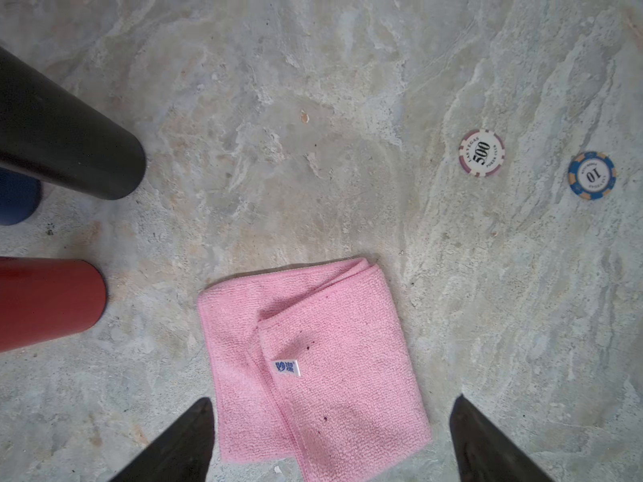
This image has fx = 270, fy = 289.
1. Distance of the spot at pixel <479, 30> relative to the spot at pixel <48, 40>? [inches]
16.9 inches
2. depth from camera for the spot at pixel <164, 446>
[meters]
0.066 meters
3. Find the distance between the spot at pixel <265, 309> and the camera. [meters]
0.253 meters
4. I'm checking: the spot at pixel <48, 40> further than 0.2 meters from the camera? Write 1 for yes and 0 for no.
1
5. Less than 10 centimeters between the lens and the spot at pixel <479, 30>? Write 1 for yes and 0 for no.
0
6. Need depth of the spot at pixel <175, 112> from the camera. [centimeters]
27.7 centimeters
